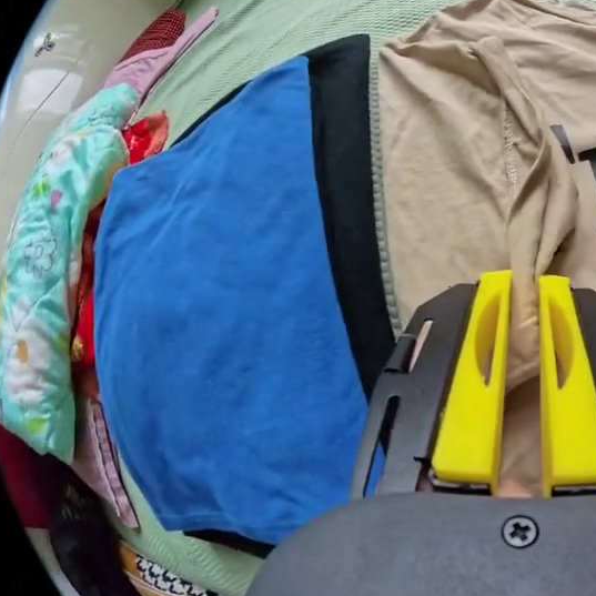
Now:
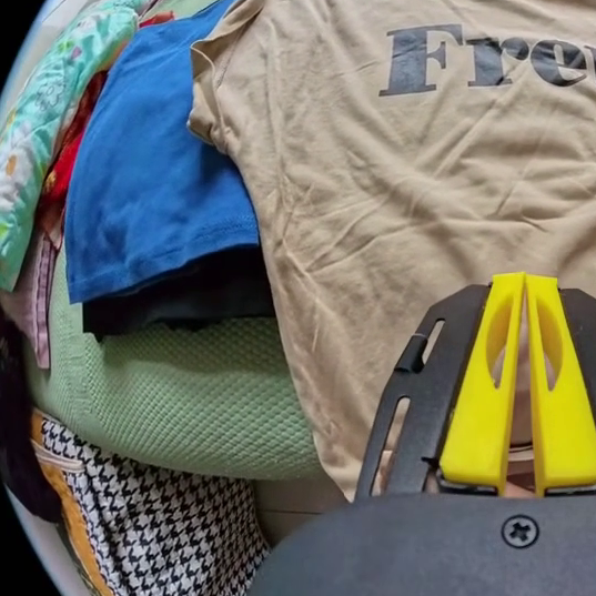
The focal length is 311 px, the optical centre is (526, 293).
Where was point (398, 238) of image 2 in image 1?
hidden
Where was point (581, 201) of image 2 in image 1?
out of view
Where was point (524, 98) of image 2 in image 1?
out of view
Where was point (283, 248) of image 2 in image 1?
hidden
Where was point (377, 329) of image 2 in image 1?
hidden
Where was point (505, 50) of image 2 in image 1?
out of view
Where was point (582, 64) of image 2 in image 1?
out of view
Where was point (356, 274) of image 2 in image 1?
hidden
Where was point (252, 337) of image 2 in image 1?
hidden
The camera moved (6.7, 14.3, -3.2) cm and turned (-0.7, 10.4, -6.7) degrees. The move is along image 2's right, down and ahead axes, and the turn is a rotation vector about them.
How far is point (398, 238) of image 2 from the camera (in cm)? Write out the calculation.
Match in image 1: hidden, so can't triangulate
Depth by eye: about 20.3 cm
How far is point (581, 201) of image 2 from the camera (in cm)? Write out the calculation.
Match in image 1: out of view, so can't triangulate
Depth by eye: about 23.1 cm
